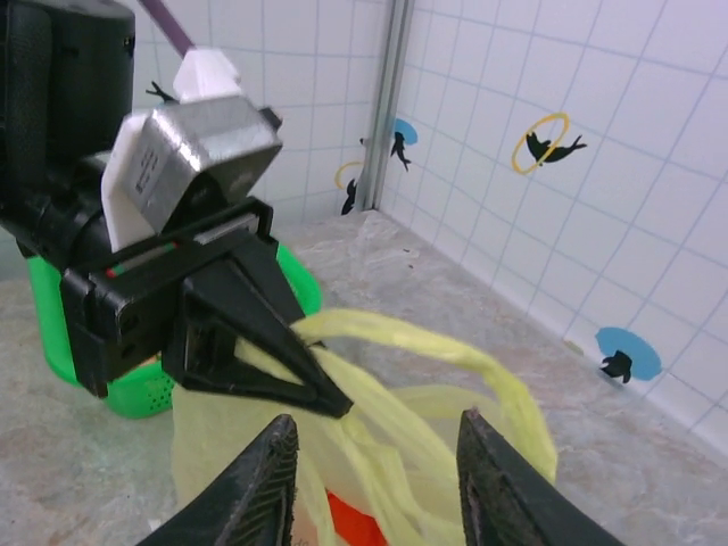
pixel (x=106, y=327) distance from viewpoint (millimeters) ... 156
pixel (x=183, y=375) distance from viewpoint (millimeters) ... 196
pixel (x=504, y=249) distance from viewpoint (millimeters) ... 735
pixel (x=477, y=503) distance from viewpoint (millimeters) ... 82
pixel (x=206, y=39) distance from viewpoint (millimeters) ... 632
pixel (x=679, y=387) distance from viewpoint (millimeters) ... 563
